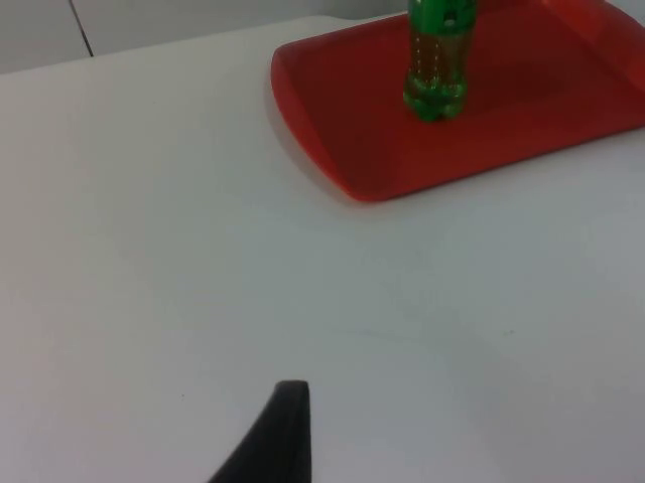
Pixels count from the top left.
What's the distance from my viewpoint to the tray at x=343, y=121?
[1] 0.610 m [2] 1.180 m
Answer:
1
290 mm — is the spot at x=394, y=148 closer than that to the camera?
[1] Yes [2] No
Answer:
2
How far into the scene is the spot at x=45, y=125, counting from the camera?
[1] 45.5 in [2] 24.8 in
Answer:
2
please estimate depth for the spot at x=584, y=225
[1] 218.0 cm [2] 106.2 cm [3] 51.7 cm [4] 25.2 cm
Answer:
3
